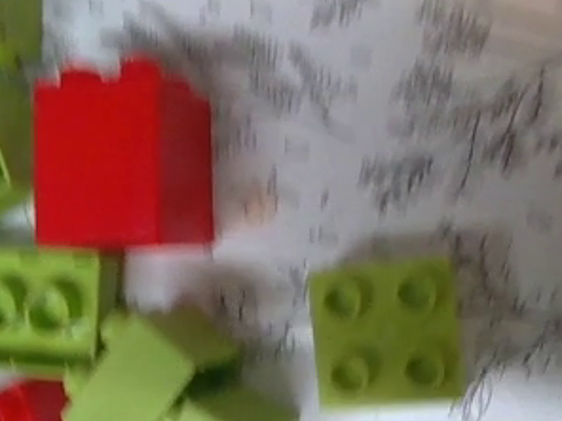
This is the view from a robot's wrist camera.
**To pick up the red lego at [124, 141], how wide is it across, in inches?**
1.7 inches.

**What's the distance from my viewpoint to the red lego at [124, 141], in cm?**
16.4 centimeters.

